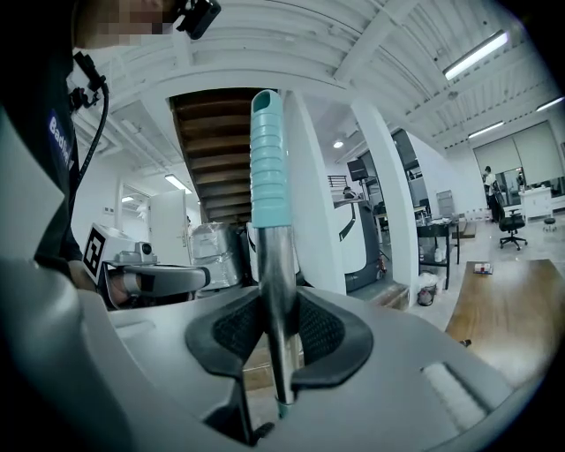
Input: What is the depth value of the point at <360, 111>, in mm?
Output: 1260 mm.
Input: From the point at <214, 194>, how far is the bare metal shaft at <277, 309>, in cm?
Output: 236.2 cm.
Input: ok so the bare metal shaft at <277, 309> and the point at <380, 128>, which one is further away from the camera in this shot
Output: The point at <380, 128>.
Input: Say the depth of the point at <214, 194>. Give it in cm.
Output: 208.1 cm.
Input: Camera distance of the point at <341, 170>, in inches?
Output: 312.4 in.
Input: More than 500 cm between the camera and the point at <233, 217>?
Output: No.
